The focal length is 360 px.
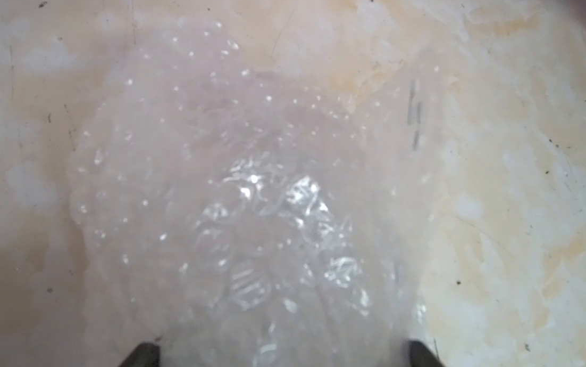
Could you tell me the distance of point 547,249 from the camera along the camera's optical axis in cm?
21.0

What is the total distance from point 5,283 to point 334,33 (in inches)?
7.44

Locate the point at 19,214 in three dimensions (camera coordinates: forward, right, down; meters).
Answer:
(0.134, -0.106, 0.011)

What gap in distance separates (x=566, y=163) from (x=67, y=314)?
0.924 ft

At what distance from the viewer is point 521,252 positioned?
204mm

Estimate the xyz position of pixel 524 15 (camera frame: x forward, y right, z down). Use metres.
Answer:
(0.263, 0.169, -0.116)

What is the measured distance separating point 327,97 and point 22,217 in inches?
5.73

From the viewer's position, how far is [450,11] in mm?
240

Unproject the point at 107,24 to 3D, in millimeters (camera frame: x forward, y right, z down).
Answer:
(163, -89, -71)

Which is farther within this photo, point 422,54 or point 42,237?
point 422,54

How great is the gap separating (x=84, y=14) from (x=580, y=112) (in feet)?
1.02

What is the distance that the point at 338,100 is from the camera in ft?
0.63

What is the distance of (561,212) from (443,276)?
96 millimetres

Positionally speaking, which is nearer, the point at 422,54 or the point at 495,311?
the point at 495,311

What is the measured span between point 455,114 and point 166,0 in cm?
17.3

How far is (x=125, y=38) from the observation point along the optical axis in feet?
0.54

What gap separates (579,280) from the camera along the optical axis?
21.1cm

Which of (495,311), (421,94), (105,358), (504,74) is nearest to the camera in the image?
(105,358)

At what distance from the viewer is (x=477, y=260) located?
7.62 inches

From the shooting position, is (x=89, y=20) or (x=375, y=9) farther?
(x=375, y=9)

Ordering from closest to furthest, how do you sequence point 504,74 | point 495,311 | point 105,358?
point 105,358
point 495,311
point 504,74

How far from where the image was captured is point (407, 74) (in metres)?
0.21

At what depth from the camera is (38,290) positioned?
13.0cm
